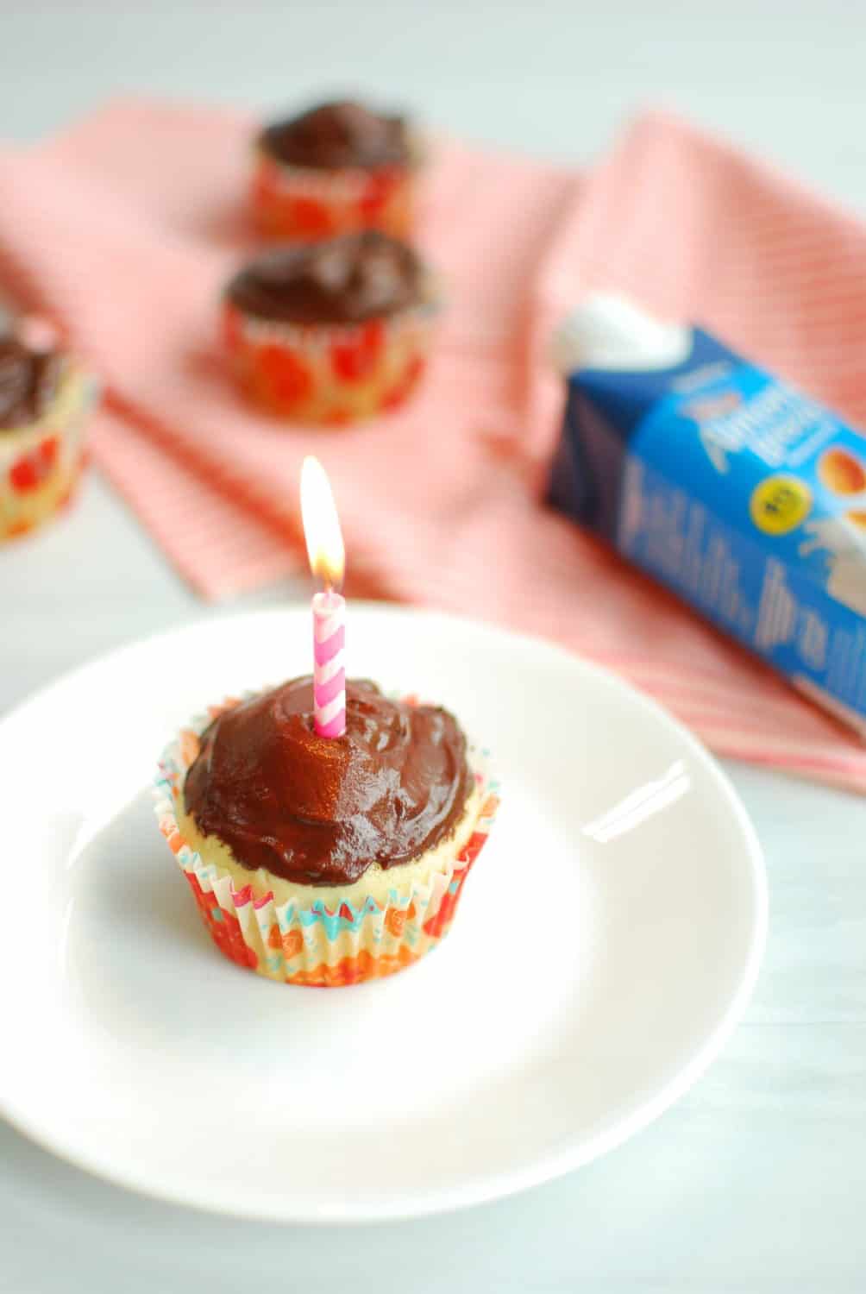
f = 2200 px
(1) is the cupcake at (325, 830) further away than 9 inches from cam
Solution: Yes
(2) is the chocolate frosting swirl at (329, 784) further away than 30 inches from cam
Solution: No
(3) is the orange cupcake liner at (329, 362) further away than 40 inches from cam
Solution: No
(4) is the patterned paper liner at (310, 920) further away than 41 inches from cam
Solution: No
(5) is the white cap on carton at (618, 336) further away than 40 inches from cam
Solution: No
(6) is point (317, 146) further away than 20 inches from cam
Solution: Yes
